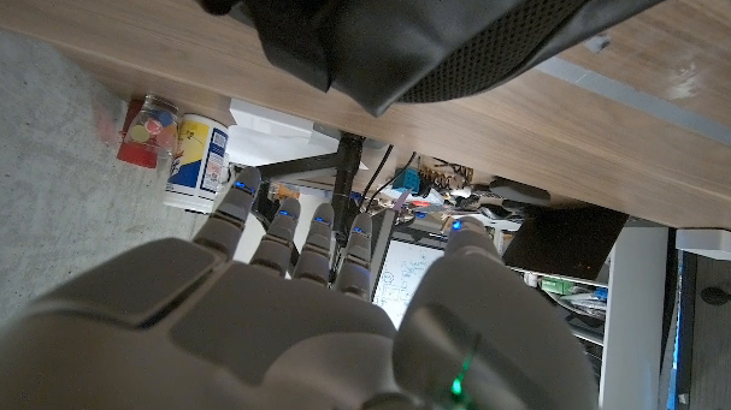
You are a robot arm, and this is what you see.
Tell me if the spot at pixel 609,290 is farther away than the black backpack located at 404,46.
Yes
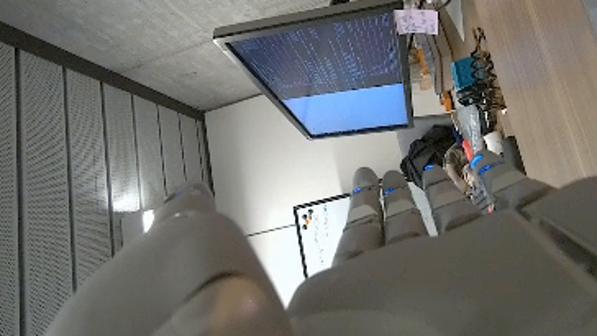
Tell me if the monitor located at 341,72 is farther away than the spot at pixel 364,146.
No
